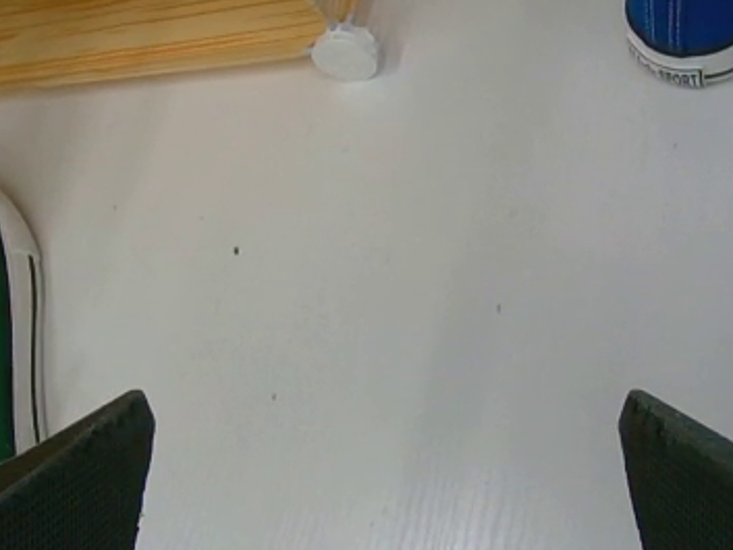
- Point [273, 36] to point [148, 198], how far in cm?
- About 12.0 centimeters.
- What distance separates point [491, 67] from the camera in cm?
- That's 42.0 centimeters.
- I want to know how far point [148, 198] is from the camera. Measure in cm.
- Point [148, 198] sits about 48.9 centimeters away.
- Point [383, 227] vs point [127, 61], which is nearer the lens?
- Going with point [383, 227].
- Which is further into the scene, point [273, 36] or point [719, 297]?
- Point [273, 36], by depth.
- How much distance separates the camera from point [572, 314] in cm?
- Looks like 35.3 centimeters.
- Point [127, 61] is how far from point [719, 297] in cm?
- Somewhere around 38.0 centimeters.
